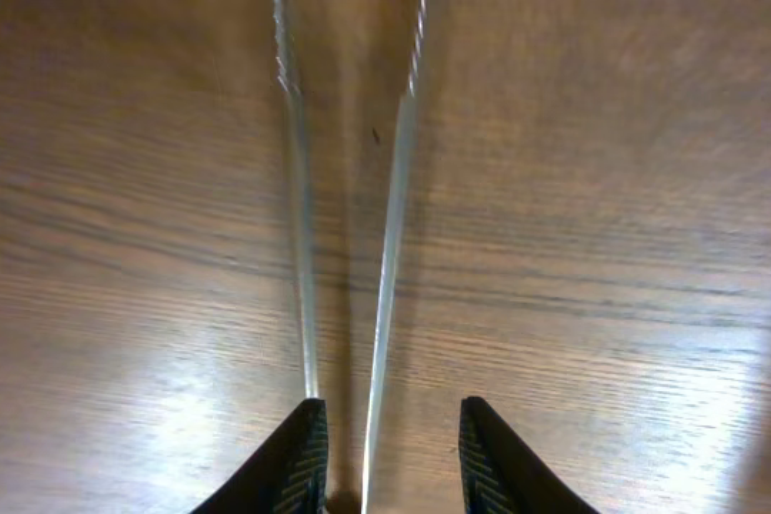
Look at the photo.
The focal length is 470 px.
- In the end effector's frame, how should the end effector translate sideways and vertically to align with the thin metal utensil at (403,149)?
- Right: 3 mm / up: 39 mm
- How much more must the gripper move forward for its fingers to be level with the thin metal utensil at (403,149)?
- About 75 mm
